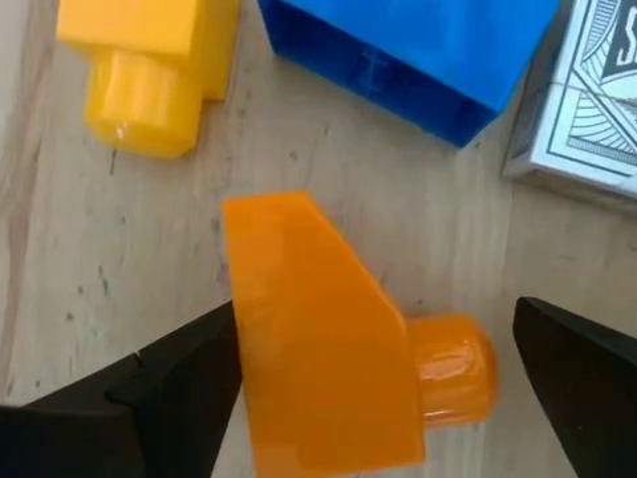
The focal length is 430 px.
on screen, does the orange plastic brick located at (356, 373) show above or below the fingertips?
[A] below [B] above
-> A
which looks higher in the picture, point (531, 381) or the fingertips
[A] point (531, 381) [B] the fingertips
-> B
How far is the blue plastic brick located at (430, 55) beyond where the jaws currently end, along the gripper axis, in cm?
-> 0.7 centimetres
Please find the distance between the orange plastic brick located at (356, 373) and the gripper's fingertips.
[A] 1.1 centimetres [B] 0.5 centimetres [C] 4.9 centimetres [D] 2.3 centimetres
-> D
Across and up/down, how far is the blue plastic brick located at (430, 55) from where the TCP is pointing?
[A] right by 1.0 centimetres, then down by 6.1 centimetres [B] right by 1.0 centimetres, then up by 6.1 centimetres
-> B
